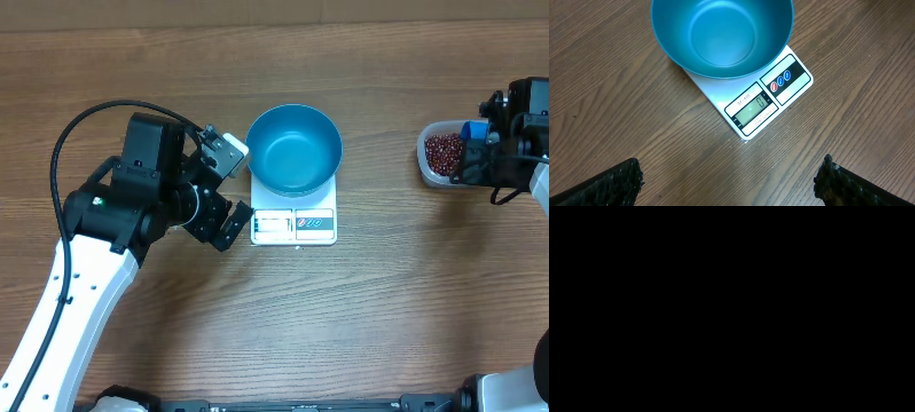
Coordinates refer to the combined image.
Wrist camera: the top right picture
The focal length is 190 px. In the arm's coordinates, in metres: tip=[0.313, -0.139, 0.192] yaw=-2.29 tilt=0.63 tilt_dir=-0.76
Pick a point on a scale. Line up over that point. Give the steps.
Scale: at (762, 99)
Spot straight below the gripper: (727, 147)
Offset right in the picture ~ 0.052 m
Offset up in the picture ~ 0.073 m
Picture right, in the arm's axes = (cos(yaw), sin(yaw)) = (cos(-2.29), sin(-2.29)) = (-0.659, -0.752)
Picture up, in the arm's axes = (-sin(yaw), cos(yaw)) = (0.752, -0.659)
Move = offset right * picture right + offset up * picture up = 0.052 * (-0.659, -0.752) + 0.073 * (0.752, -0.659) = (0.021, -0.087) m
Target = tip + move = (0.313, -0.139) + (0.021, -0.087) = (0.334, -0.226) m
Distance to move = sqrt(0.021**2 + (-0.087)**2) = 0.089 m
Lined up before moving (within 0.02 m)? 0.089 >= 0.02, so no
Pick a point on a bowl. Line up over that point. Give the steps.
Bowl: at (721, 40)
Spot straight below the gripper: (727, 147)
Offset right in the picture ~ -0.012 m
Offset up in the picture ~ 0.156 m
Picture right, in the arm's axes = (cos(yaw), sin(yaw)) = (cos(-2.29), sin(-2.29)) = (-0.659, -0.752)
Picture up, in the arm's axes = (-sin(yaw), cos(yaw)) = (0.752, -0.659)
Move = offset right * picture right + offset up * picture up = -0.012 * (-0.659, -0.752) + 0.156 * (0.752, -0.659) = (0.125, -0.094) m
Target = tip + move = (0.313, -0.139) + (0.125, -0.094) = (0.438, -0.233) m
Distance to move = sqrt(0.125**2 + (-0.094)**2) = 0.156 m
Lined up before moving (within 0.02 m)? 0.156 >= 0.02, so no
